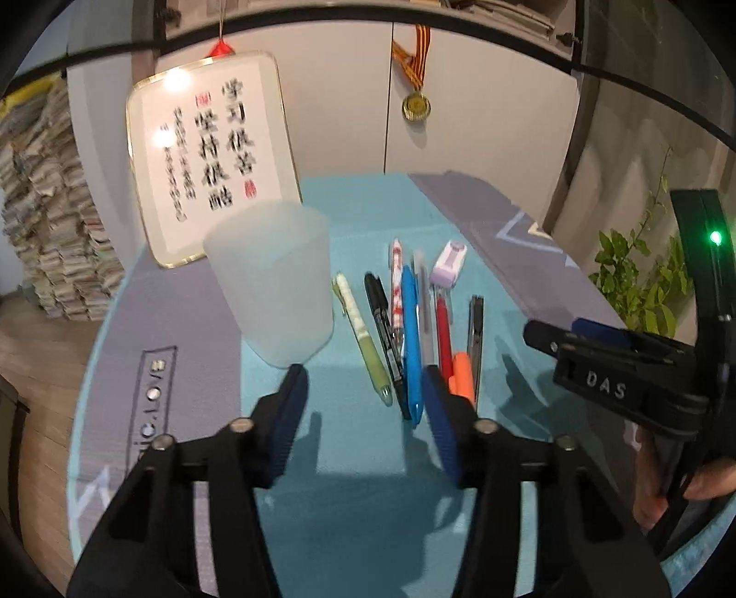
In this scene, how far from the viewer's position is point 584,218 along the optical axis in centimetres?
66.8

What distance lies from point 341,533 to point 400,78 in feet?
2.257

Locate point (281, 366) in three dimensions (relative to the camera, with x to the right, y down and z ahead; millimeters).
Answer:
(-63, 48, 193)

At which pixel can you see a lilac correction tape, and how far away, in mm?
[449, 265], 255 mm

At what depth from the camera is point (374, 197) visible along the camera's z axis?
1.265 feet

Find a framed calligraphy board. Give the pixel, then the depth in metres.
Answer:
(209, 157), 0.249 metres

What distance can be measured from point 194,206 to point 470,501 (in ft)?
1.198

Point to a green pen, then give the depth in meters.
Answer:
(364, 343), 0.206 meters

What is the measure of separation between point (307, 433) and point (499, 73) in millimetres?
747

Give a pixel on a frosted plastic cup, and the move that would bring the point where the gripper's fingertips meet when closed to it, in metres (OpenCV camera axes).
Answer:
(274, 283), offset (-0.048, -0.043, 0.008)

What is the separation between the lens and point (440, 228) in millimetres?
335

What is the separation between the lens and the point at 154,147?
0.696ft

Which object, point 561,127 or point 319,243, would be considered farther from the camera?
point 561,127

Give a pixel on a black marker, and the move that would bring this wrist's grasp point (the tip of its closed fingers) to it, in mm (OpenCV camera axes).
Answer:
(384,331), offset (12, -11, 82)

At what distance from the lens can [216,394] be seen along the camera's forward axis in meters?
0.175

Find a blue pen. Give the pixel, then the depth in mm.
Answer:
(411, 345), 194 mm

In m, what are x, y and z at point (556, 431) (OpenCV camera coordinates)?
(0.139, 0.097, 0.159)

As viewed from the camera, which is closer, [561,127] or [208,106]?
[208,106]

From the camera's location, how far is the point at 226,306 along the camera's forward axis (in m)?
0.235

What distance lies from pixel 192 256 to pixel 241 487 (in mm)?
296

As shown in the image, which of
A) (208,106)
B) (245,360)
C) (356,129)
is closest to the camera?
(245,360)

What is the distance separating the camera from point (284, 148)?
0.286 metres

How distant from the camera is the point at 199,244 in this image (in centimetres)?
27.5
